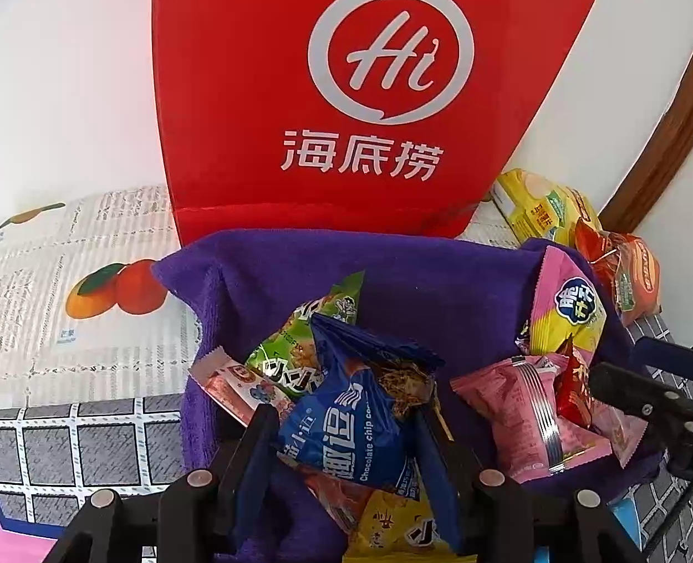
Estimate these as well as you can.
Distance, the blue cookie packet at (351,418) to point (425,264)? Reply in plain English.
About 16 cm, straight-line.

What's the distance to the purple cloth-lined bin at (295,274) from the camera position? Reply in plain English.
Estimated at 21 cm.

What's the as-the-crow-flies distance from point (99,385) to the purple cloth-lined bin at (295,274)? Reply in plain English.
14 cm

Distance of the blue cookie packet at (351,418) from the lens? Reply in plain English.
The blue cookie packet at (351,418) sits about 10 cm away.

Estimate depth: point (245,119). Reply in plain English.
About 15 cm.

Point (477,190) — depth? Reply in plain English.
About 23 cm from the camera.

